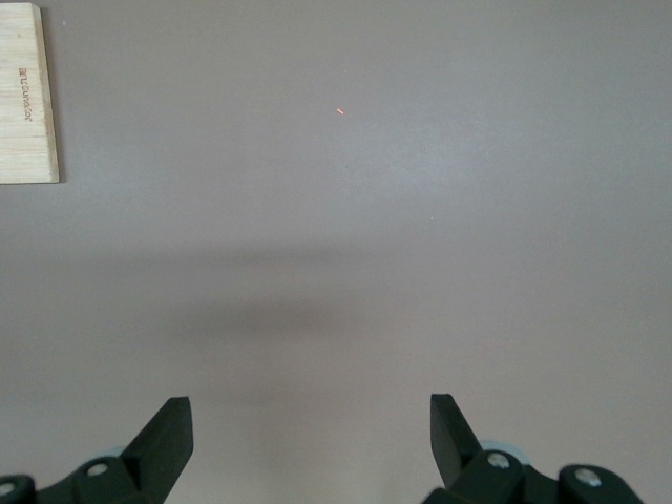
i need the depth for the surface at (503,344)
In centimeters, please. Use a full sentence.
The camera is separated from the surface at (503,344) by 59.4 centimeters.

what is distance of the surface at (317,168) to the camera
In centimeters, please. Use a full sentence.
From the viewpoint of this photo, the surface at (317,168) is 57.1 centimeters away.

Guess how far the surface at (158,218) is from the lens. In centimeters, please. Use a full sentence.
In camera coordinates, the surface at (158,218) has a depth of 59.0 centimeters.

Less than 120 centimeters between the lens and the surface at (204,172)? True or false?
true

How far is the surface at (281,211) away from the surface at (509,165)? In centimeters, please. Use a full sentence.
The distance of the surface at (281,211) from the surface at (509,165) is about 32.4 centimeters.

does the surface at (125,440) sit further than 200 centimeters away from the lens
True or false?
false

